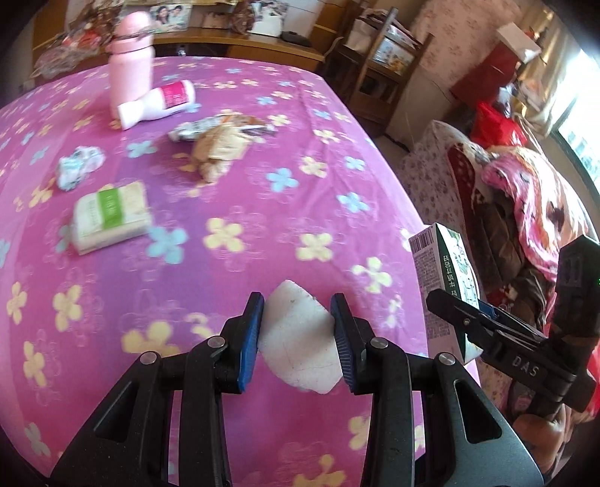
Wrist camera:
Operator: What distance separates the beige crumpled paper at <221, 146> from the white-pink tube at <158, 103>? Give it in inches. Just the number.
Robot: 6.0
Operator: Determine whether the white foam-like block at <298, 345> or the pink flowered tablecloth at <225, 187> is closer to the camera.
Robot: white foam-like block
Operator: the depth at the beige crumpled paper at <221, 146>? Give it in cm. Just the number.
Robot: 20.3
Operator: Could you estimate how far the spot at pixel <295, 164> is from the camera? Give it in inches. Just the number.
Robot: 11.4
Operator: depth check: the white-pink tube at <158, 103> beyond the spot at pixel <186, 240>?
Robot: yes
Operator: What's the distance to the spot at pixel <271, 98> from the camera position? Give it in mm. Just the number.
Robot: 380
